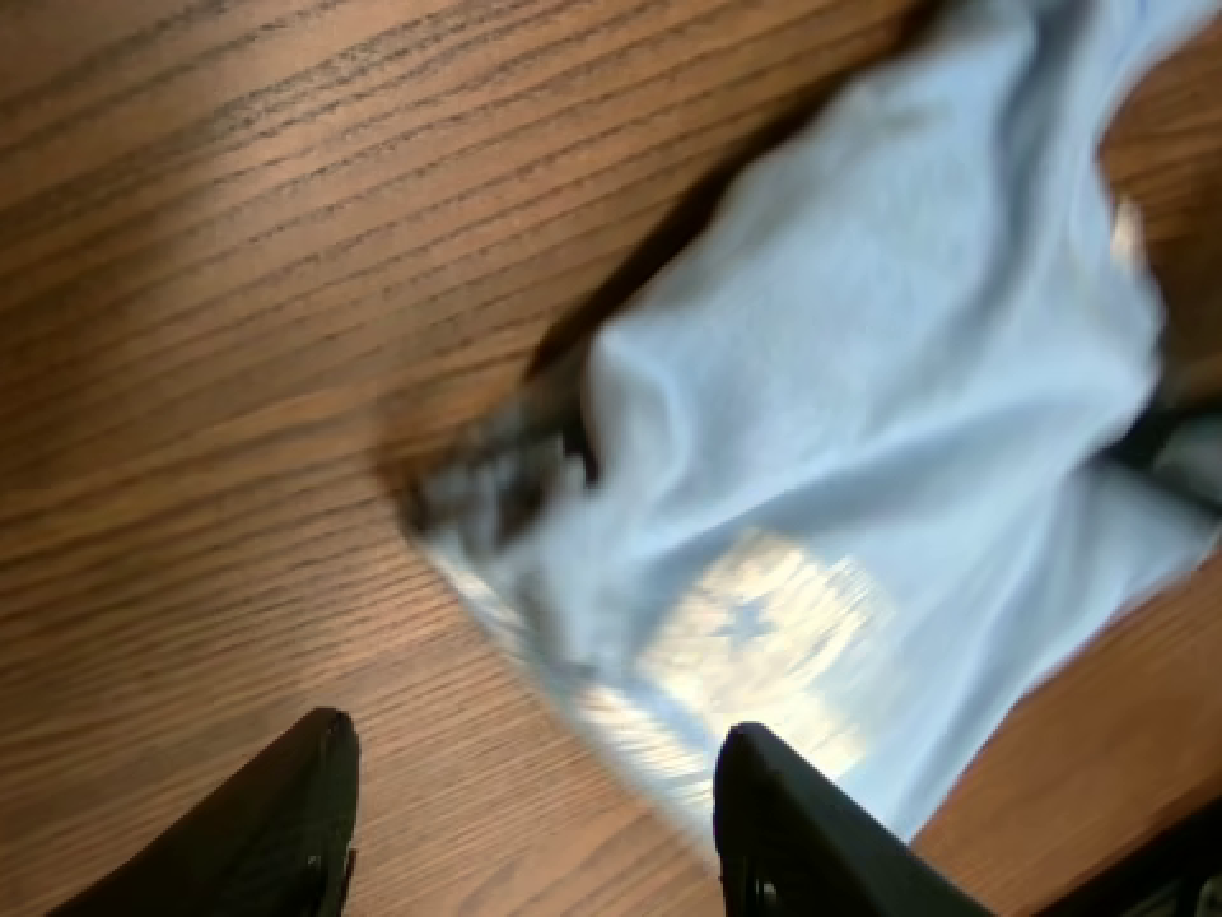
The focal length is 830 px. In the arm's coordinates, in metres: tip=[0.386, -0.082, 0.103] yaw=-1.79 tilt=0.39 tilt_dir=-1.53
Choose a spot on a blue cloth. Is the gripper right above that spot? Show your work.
Blue cloth: at (849, 546)
Going straight down, the gripper lands at: (361, 445)
Error right in the picture ≈ 0.144 m
Error up in the picture ≈ -0.047 m
Picture right, in the arm's axes = (cos(yaw), sin(yaw)) = (cos(-1.79), sin(-1.79)) = (-0.217, -0.976)
Picture up, in the arm's axes = (-sin(yaw), cos(yaw)) = (0.976, -0.217)
Move = error right × picture right + error up × picture up = 0.144 × (-0.217, -0.976) + (-0.047) × (0.976, -0.217) = (-0.077, -0.130) m
Goal = tip + move = (0.386, -0.082) + (-0.077, -0.130) = (0.309, -0.212) m
Distance to move = √((-0.077)² + (-0.130)²) = 0.151 m
Lined up (within 0.02 m)? 0.151 ≥ 0.02, so no
